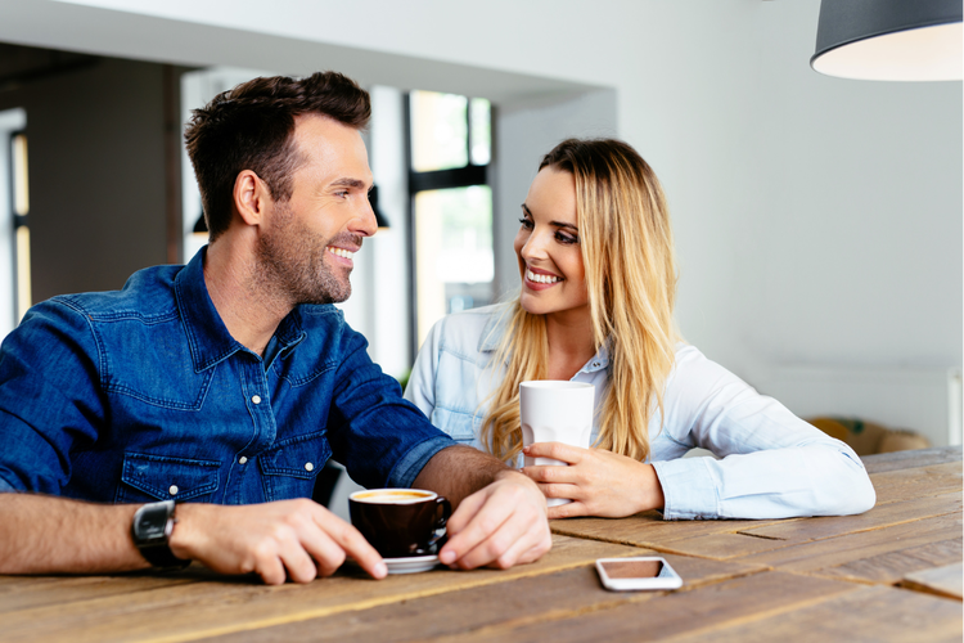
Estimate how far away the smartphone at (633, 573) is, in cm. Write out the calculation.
Edges: (598, 575), (678, 574)
True size across the line of sight ≈ 8.2 cm
Size in pixels = sqrt((678 - 598)^2 + (575 - 574)^2) = 80 px
Focal length ≈ 930 px
Distance = focal length * true size / size in pixels = 930 * 8.2 / 80 = 95.3 cm
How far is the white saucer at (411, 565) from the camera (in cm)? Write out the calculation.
Edges: (386, 565), (439, 561)
True size across the line of sight ≈ 5.7 cm
Size in pixels = sqrt((439 - 386)^2 + (565 - 561)^2) = 53 px
Distance = focal length * true size / size in pixels = 930 * 5.7 / 53 = 100.0 cm
